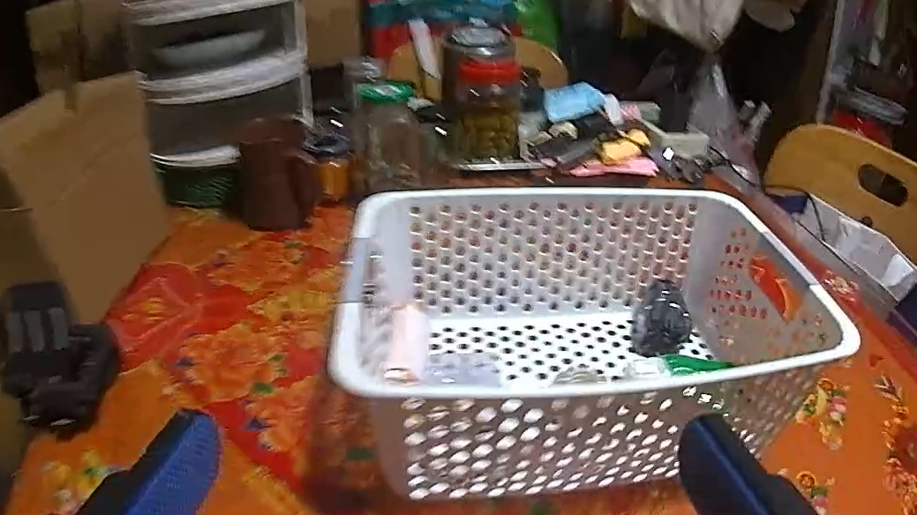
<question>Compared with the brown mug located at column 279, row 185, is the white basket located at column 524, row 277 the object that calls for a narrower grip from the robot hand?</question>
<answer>No.</answer>
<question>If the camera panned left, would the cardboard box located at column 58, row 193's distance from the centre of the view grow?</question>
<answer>No.</answer>
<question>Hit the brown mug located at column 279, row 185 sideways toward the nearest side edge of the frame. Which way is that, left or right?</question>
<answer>Left.</answer>
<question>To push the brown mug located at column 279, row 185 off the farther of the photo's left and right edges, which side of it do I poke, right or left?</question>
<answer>Left.</answer>
